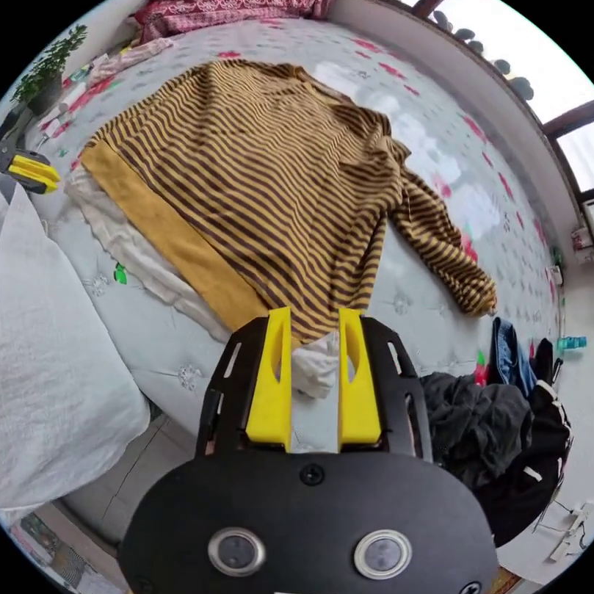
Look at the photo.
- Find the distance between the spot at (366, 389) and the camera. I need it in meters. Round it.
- 0.07 m
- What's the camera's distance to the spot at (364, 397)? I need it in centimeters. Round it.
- 6 cm
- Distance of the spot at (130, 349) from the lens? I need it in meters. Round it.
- 0.19 m
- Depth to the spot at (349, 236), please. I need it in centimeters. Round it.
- 27 cm
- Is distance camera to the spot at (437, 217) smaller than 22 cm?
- nope
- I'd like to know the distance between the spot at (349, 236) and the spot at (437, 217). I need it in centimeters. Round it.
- 20 cm
